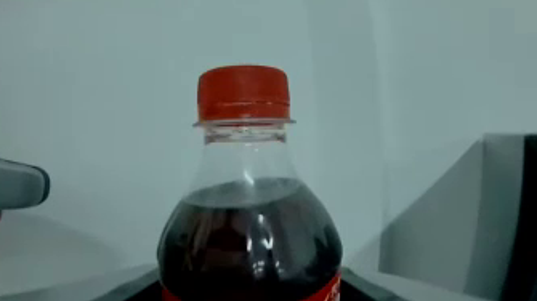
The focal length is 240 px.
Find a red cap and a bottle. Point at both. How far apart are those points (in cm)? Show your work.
Red cap: at (234, 92), depth ~ 6.4 cm
Bottle: at (249, 248), depth ~ 5.8 cm
Gap in the image plane ~ 4.1 cm
Depth gap = 6.4 - 5.8 = 0.6 cm
Straight-line distance = sqrt(gap in the image plane**2 + depth gap**2) = sqrt(4.1**2 + 0.6**2) = 4.1 cm
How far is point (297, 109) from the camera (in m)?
0.484
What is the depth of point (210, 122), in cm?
6.7
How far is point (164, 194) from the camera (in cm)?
31.2
